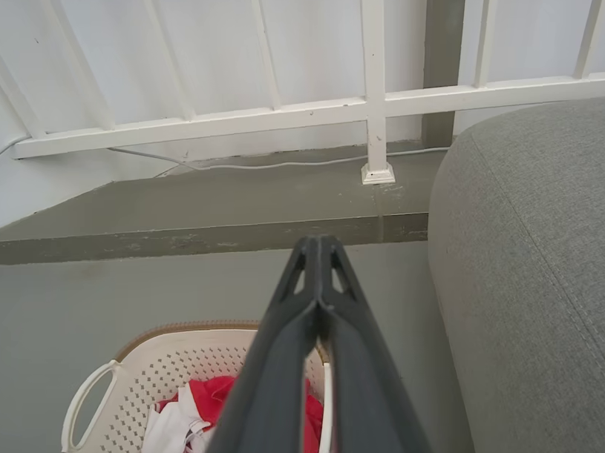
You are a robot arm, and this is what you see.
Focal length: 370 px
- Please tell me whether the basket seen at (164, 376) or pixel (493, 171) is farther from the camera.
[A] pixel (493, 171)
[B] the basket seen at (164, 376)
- B
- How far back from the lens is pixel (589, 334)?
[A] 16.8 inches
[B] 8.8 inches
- B
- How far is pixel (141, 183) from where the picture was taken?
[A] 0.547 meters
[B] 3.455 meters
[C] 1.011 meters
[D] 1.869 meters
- C
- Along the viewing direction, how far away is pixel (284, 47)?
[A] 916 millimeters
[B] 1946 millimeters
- A
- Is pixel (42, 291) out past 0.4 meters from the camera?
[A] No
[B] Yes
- B
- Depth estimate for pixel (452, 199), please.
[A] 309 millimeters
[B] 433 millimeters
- B
